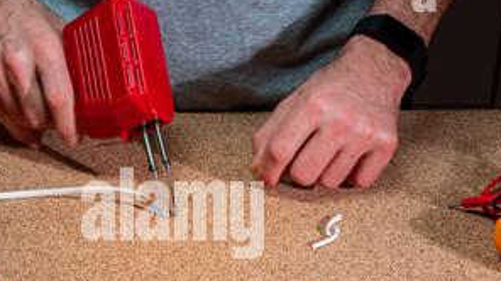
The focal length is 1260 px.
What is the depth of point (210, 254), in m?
0.897
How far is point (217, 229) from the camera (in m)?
0.927
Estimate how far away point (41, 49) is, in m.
0.997
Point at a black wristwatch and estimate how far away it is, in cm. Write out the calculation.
Location: (398, 46)
Edges: (371, 16), (425, 77)
Span in the image = √((425 - 371)² + (77 - 16)²) = 81 px
Physical span ≈ 6.8 cm
Distance from the camera = focal length · physical span / span in the image = 1260 · 6.8 / 81 = 105.8 cm
